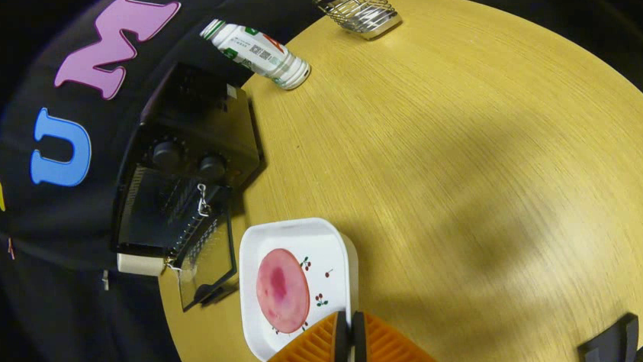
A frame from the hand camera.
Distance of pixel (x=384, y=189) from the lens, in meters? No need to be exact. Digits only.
0.23
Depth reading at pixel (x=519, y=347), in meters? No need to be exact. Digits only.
0.11
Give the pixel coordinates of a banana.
banana not visible
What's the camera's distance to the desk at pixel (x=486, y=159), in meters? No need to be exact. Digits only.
0.18
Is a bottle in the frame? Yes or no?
yes
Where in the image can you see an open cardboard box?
not in this picture
